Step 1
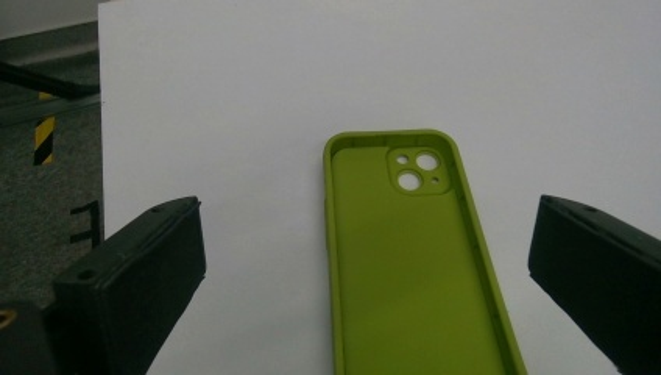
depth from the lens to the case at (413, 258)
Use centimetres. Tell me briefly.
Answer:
17.0 cm.
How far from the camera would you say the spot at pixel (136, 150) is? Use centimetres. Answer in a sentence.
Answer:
The camera is 20.8 cm from the spot at pixel (136, 150).
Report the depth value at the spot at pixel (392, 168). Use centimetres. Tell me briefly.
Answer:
Roughly 19.9 cm.
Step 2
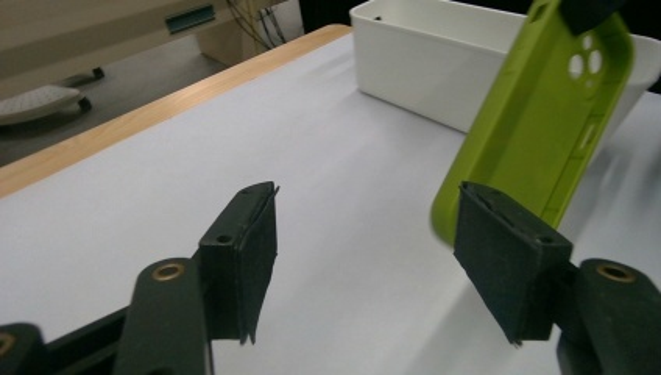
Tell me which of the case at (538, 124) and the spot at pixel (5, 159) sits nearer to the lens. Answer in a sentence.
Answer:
The nearer one is the case at (538, 124).
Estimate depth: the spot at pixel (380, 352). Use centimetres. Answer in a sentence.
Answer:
That's 20.8 cm.
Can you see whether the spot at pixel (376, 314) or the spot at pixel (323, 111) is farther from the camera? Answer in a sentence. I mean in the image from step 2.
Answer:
My answer is the spot at pixel (323, 111).
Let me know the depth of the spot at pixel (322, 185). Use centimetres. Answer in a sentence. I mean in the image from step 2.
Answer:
It's about 31.4 cm away.
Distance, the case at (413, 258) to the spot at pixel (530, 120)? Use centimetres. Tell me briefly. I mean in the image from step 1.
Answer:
Just about 12.8 cm.
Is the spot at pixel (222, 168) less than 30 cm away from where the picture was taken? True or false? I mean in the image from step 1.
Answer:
true
